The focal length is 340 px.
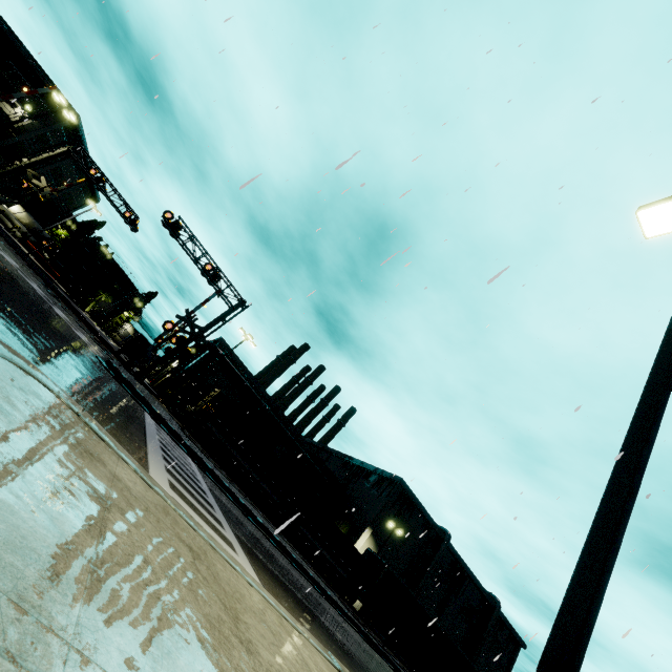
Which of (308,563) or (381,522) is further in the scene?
(381,522)

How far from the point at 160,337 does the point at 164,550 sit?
69.5 feet

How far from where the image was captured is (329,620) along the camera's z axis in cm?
1083

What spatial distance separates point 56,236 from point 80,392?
9306 cm

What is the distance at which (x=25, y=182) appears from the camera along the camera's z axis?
1088 inches

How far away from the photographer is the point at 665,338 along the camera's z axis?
436 centimetres

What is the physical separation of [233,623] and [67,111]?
4058cm

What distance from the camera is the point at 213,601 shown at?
233cm

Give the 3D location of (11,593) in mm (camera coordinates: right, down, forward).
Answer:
(-941, 747, 973)

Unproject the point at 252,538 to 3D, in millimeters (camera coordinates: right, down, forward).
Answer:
(-2583, 6255, 10398)

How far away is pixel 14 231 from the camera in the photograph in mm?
44844

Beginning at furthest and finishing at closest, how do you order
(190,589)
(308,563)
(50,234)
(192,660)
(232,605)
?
(50,234)
(308,563)
(232,605)
(190,589)
(192,660)

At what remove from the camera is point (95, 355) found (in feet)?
44.2

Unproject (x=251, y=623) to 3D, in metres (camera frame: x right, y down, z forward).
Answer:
(-0.67, 2.28, 2.66)

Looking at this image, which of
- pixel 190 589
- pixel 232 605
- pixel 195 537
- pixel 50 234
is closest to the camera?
pixel 190 589

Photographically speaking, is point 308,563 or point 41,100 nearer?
point 308,563

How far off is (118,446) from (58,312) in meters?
15.1

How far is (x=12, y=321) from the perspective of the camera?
5.34 m

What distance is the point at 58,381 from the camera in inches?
191

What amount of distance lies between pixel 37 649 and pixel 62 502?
89cm

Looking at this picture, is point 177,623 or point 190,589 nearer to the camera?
point 177,623

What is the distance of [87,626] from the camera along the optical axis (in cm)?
113

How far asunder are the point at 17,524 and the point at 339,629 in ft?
45.0
